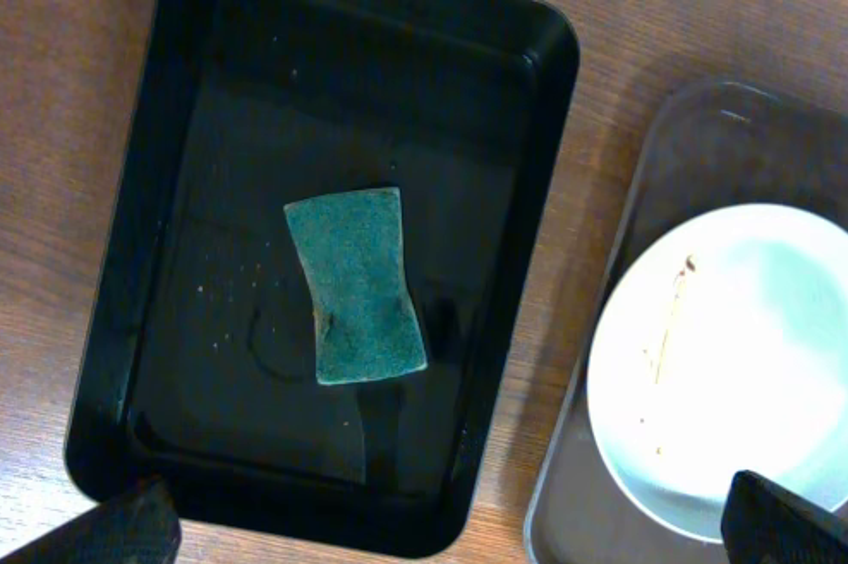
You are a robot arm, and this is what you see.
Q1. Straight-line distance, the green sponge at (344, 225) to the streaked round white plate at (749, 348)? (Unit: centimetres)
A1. ~23.8 centimetres

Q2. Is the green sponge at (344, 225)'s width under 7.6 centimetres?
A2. Yes

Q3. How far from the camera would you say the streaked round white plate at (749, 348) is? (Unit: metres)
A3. ~0.321 metres

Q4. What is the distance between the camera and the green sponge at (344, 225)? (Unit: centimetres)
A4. ~26.2 centimetres

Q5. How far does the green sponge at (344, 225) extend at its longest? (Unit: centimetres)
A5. ~8.9 centimetres

